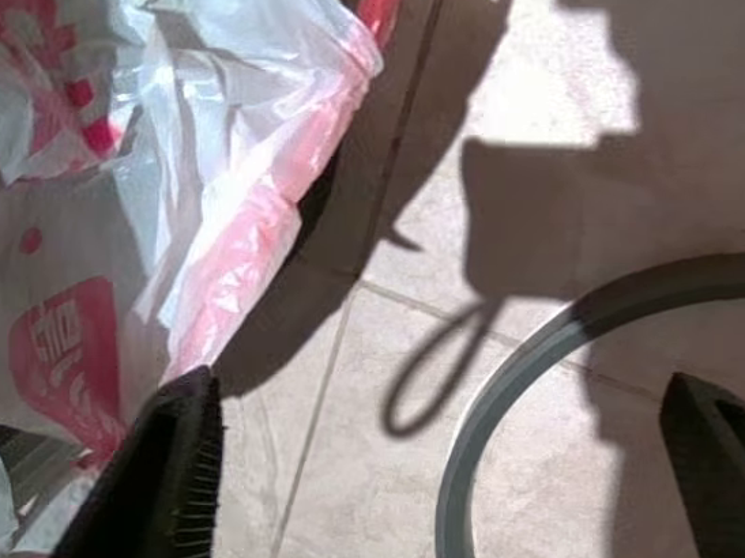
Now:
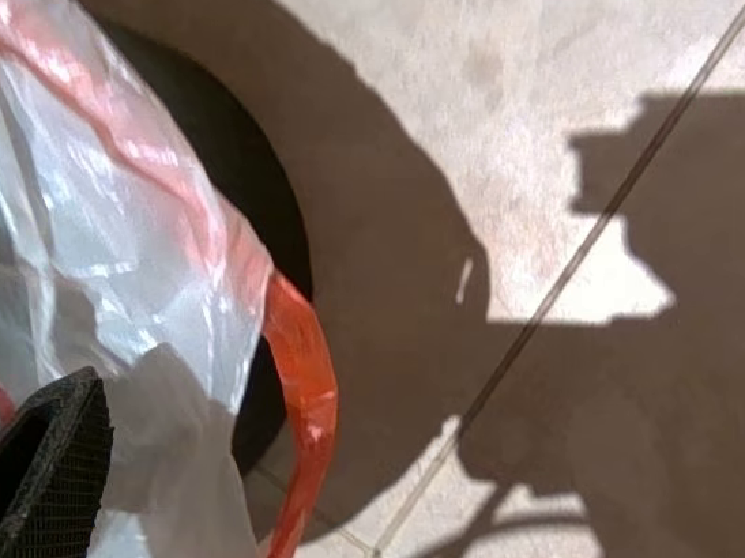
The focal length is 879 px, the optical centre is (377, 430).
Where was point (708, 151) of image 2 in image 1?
out of view
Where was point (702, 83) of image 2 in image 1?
out of view
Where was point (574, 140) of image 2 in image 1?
out of view
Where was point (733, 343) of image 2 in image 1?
out of view
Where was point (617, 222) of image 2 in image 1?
out of view
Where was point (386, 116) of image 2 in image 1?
out of view
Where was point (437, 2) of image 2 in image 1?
out of view
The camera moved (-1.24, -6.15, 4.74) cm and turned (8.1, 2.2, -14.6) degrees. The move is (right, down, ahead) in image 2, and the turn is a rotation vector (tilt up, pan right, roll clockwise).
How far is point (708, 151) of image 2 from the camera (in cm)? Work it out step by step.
Match in image 1: out of view, so can't triangulate
Depth by eye ≈ 26.8 cm
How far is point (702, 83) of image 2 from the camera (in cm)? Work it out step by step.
Match in image 1: out of view, so can't triangulate
Depth by eye ≈ 26.5 cm
